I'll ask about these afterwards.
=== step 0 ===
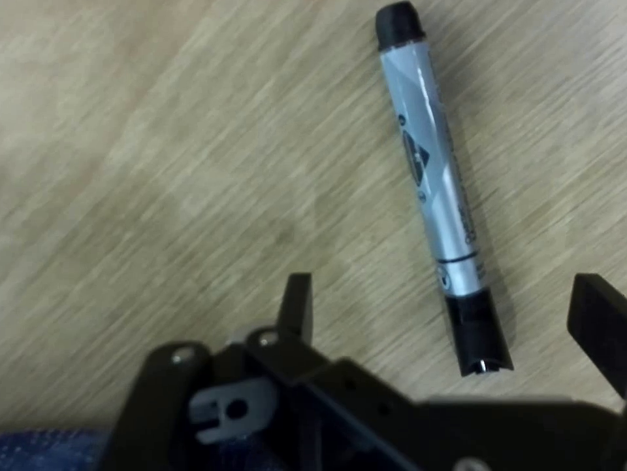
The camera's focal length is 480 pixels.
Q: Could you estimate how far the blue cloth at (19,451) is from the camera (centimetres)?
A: Maybe 18.1 cm.
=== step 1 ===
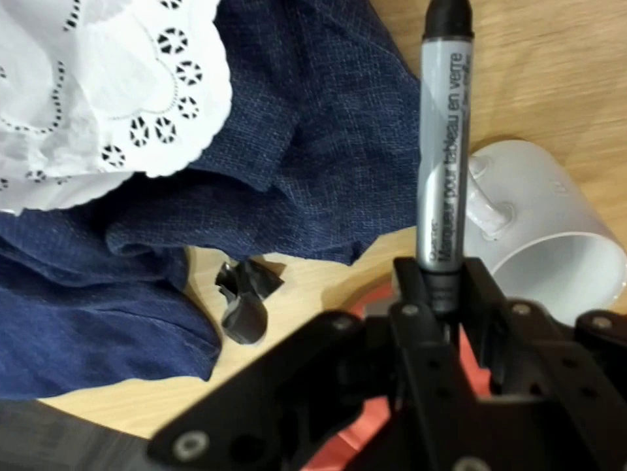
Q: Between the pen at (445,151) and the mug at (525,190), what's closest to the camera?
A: The pen is in front.
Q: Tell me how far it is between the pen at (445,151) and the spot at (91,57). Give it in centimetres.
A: Best guess: 18.5 cm.
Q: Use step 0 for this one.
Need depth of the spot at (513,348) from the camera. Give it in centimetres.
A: Around 18.7 cm.
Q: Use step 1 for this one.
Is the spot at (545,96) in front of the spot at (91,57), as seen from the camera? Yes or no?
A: No
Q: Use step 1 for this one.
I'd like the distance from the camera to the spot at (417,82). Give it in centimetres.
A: I'd say 30.1 cm.
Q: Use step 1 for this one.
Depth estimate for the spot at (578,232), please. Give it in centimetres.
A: It's 25.9 cm away.
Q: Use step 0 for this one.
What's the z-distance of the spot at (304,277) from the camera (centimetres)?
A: About 15.1 cm.
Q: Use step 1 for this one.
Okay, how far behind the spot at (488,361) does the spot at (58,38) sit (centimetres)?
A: Estimated 10.4 cm.
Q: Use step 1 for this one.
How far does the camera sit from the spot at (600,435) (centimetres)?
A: It's roughly 7.3 cm from the lens.
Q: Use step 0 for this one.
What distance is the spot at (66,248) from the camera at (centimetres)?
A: 18.5 cm or so.
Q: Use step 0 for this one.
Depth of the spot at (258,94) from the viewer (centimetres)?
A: The camera is 16.8 cm from the spot at (258,94).
